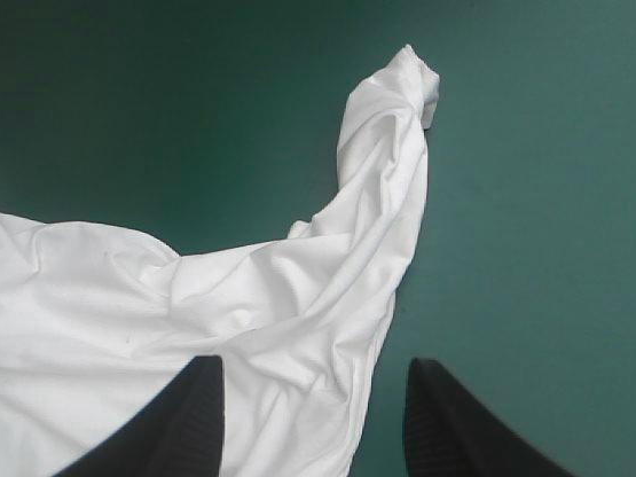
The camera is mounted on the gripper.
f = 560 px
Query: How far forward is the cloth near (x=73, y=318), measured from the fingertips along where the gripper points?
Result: I'd say 10.3 inches.
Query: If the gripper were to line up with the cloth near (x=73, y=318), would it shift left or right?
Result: I'm going with left.
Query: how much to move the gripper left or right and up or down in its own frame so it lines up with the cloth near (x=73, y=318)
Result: It's 6.7 inches left and 4.7 inches down in the gripper's frame.
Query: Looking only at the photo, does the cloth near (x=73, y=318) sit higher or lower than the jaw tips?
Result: The cloth near (x=73, y=318) is higher in the photo.
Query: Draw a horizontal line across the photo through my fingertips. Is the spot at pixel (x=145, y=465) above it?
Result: No.
